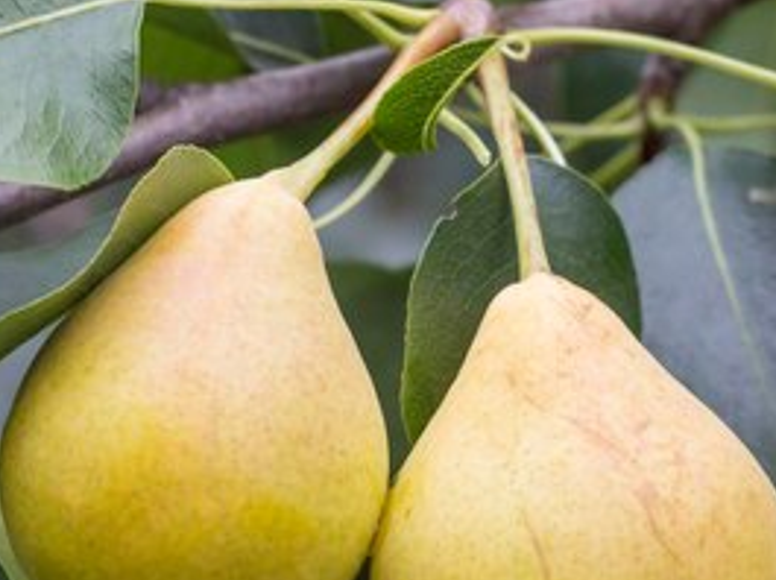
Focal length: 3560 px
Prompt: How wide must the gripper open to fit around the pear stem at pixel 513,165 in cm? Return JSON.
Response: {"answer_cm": 0.5}

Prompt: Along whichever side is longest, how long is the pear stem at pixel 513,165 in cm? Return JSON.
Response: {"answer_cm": 3.7}

